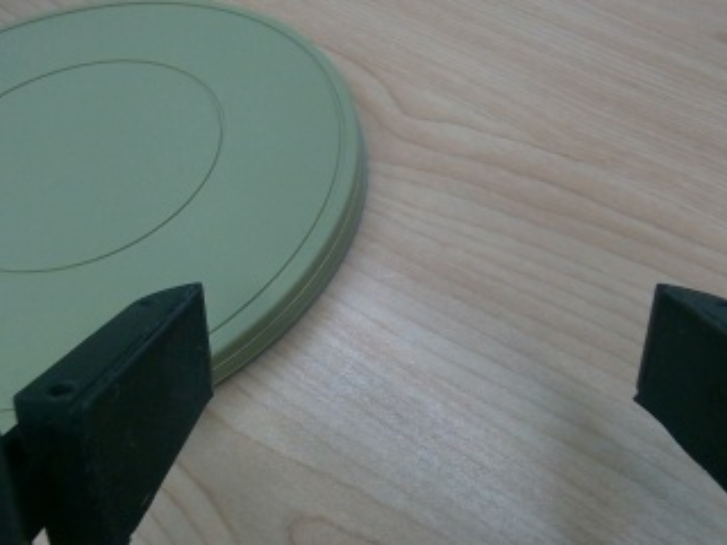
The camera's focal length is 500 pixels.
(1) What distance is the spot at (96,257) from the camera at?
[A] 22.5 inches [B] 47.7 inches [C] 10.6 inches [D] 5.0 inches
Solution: D
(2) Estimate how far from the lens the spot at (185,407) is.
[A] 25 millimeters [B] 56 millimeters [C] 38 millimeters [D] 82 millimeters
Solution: D
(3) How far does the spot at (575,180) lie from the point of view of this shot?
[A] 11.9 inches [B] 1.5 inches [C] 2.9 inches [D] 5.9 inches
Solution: D
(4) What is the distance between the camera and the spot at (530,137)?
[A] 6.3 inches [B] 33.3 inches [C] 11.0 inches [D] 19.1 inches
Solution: A
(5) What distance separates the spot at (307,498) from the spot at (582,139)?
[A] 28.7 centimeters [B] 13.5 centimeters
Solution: B
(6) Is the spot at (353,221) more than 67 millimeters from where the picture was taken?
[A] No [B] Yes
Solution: B
